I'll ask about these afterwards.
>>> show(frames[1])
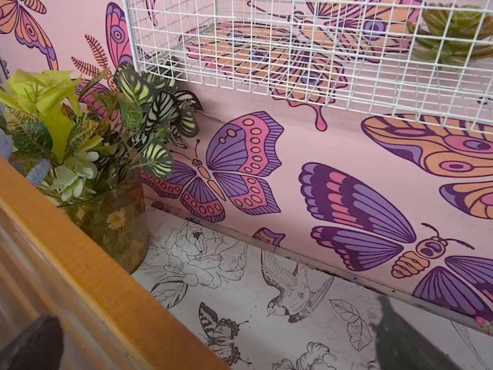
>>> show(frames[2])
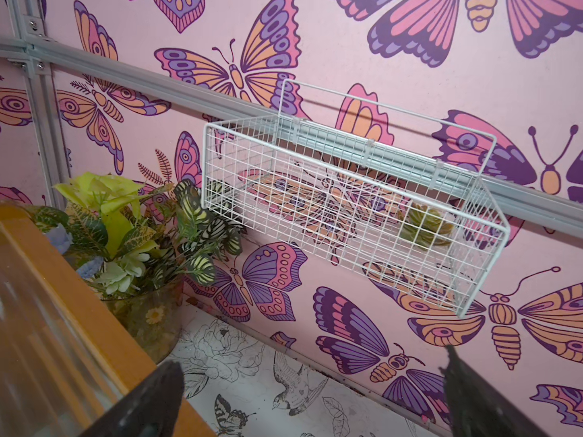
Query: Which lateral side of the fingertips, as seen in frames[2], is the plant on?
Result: left
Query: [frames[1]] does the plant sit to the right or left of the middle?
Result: right
